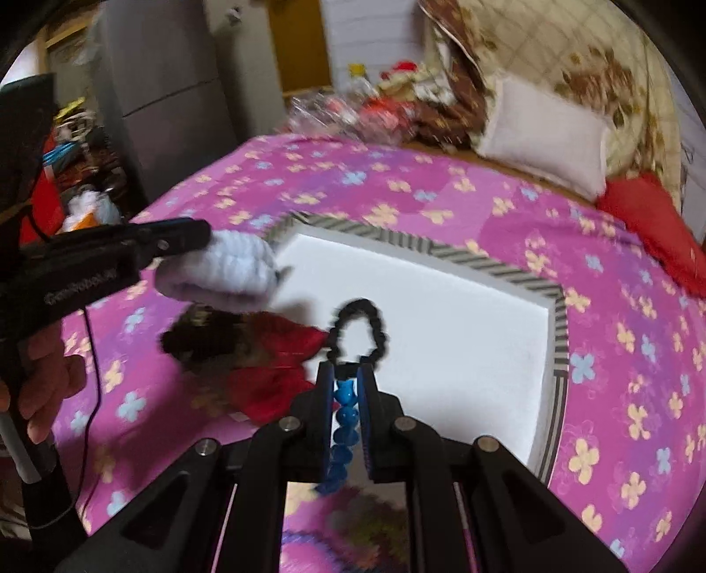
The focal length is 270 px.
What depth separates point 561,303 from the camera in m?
0.19

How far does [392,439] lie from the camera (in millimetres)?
74

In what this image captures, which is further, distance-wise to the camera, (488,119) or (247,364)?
(488,119)

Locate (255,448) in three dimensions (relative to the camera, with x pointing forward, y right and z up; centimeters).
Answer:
(6.6, -2.4, -4.2)

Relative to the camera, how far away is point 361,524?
0.14 meters

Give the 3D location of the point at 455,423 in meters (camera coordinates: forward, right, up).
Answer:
(0.174, 0.086, -0.091)

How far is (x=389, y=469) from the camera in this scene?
0.214 feet

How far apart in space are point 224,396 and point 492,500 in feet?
0.72

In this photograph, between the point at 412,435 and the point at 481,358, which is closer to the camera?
the point at 412,435

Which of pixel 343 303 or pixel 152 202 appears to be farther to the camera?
pixel 152 202

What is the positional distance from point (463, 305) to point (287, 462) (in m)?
0.23

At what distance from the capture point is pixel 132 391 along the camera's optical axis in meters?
0.22

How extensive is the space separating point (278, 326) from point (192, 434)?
4.94 inches

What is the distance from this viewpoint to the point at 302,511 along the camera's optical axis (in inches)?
5.70

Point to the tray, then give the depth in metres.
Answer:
(558, 326), 0.185 metres

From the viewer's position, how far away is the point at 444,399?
0.615ft

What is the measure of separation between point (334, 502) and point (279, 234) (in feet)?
0.95

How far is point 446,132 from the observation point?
611mm
